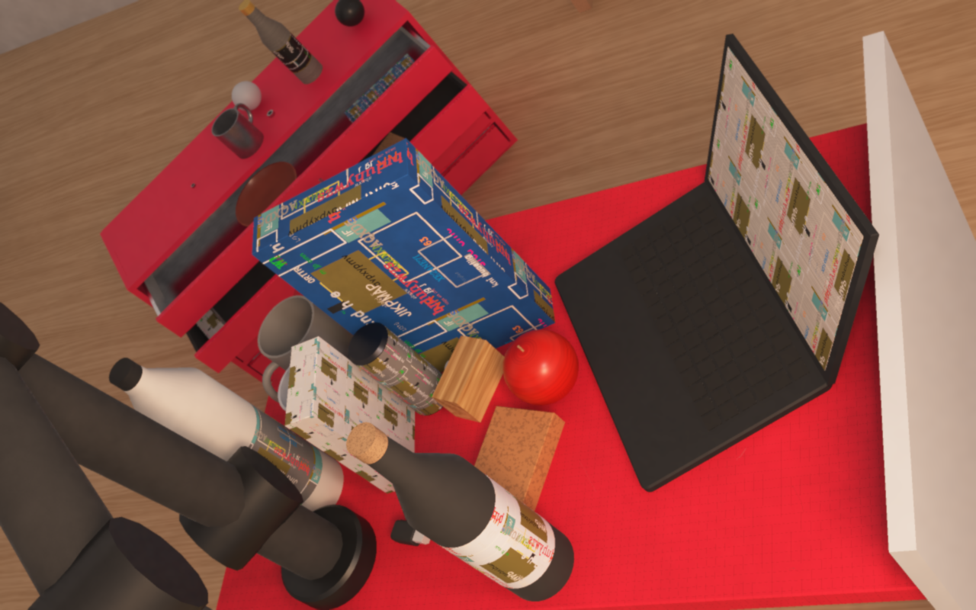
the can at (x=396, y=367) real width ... 5 centimetres.
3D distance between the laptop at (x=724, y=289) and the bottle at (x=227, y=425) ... 54 centimetres.
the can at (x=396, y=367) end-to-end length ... 11 centimetres.
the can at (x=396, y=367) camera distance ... 129 centimetres.
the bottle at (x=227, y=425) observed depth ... 124 centimetres.
